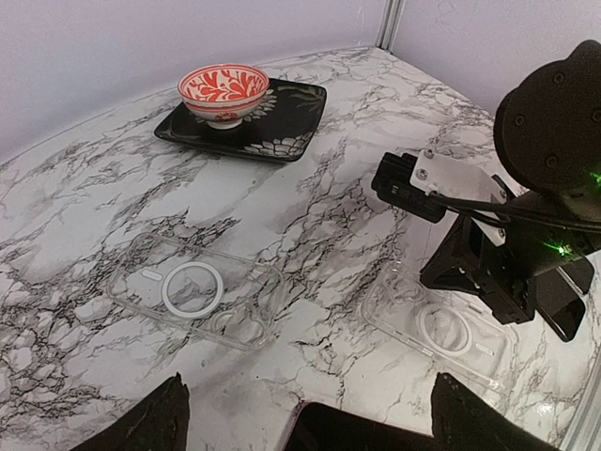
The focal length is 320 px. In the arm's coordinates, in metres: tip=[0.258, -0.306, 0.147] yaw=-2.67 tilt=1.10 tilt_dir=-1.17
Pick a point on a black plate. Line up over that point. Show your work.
Black plate: pixel (276, 132)
Spot straight below the gripper: (287, 423)
Offset right in the picture ≈ -0.023 m
Offset up in the picture ≈ 0.329 m
Picture right, in the arm's axes = (cos(yaw), sin(yaw)) = (cos(-2.67), sin(-2.67)) = (-0.891, -0.454)
Picture up, in the arm's axes = (-sin(yaw), cos(yaw)) = (0.454, -0.891)
Move = offset right × picture right + offset up × picture up = -0.023 × (-0.891, -0.454) + 0.329 × (0.454, -0.891) = (0.170, -0.283) m
New position = tip + move = (0.258, -0.306) + (0.170, -0.283) = (0.428, -0.589) m
Length of the move = √(0.170² + (-0.283)²) = 0.330 m
Already lined up (within 0.02 m)? 0.330 ≥ 0.02, so no
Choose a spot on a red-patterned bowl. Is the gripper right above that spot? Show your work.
Red-patterned bowl: pixel (220, 93)
Spot straight below the gripper: (287, 423)
Offset right in the picture ≈ -0.107 m
Offset up in the picture ≈ 0.386 m
Picture right, in the arm's axes = (cos(yaw), sin(yaw)) = (cos(-2.67), sin(-2.67)) = (-0.891, -0.454)
Picture up, in the arm's axes = (-sin(yaw), cos(yaw)) = (0.454, -0.891)
Move = offset right × picture right + offset up × picture up = -0.107 × (-0.891, -0.454) + 0.386 × (0.454, -0.891) = (0.271, -0.295) m
New position = tip + move = (0.258, -0.306) + (0.271, -0.295) = (0.529, -0.601) m
Length of the move = √(0.271² + (-0.295)²) = 0.401 m
Lined up (within 0.02 m)? 0.401 ≥ 0.02, so no
